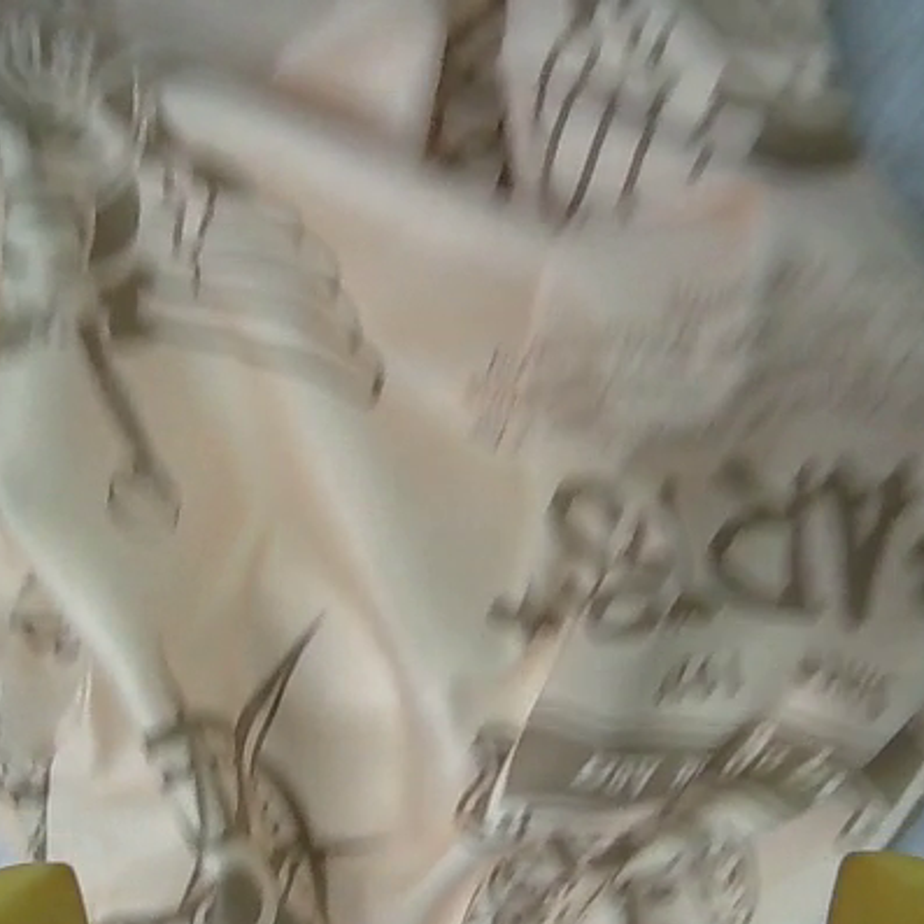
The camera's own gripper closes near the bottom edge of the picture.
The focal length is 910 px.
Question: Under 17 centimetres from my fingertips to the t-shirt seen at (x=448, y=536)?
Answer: yep

